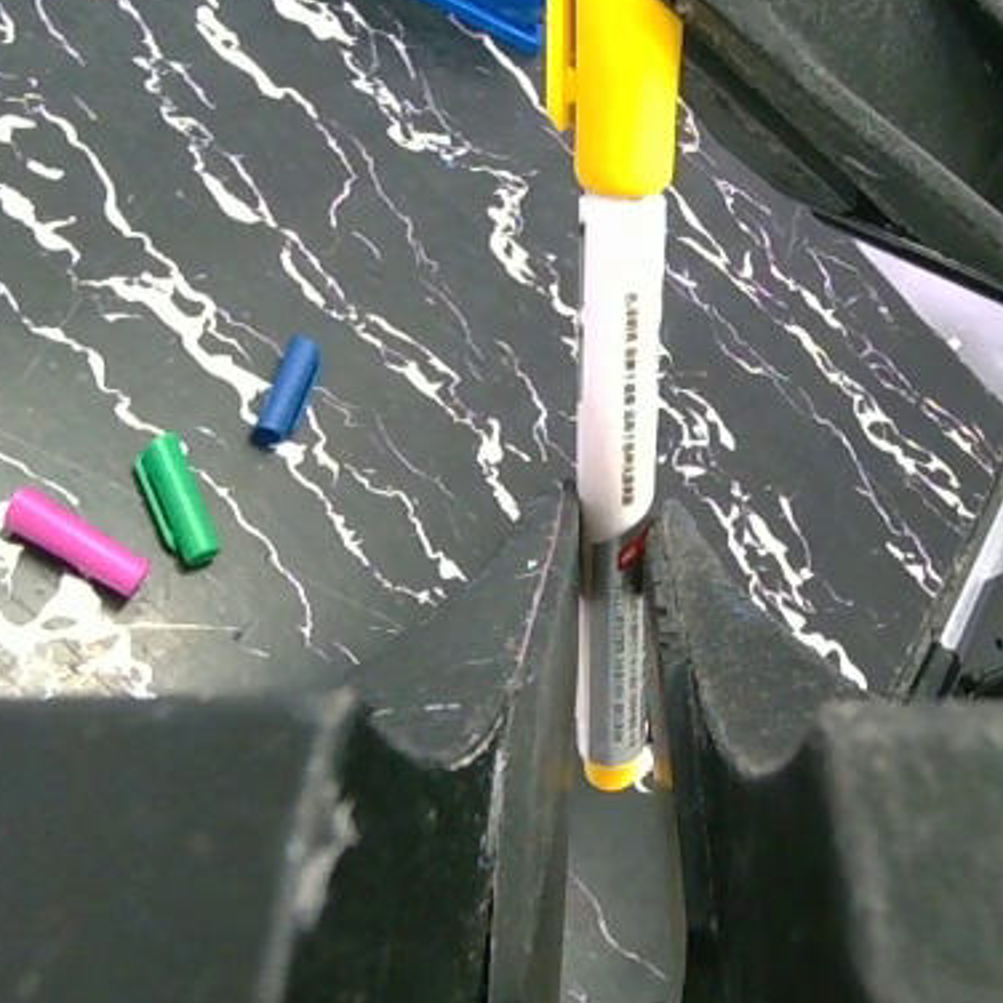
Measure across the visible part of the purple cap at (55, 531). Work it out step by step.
Actual span ≈ 4.2 cm
Opposite edges: (9, 502), (140, 586)
Apparent span = √((140 − 9)² + (586 − 502)²) = 156 px
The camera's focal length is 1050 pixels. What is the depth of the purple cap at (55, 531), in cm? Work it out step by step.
Distance = focal length × actual span ÷ apparent span = 1050 × 4.2 ÷ 156 = 28.3 cm
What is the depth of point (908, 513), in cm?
54.7
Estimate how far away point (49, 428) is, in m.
0.32
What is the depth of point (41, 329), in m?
0.34
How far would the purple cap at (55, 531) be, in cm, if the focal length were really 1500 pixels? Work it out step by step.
Distance = focal length × actual span ÷ apparent span = 1500 × 4.2 ÷ 156 = 40.4 cm
